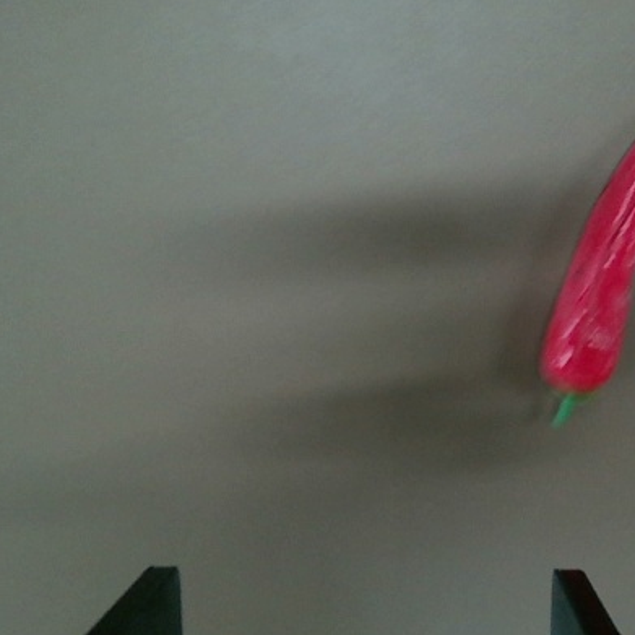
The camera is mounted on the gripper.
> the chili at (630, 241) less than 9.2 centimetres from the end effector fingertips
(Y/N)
N
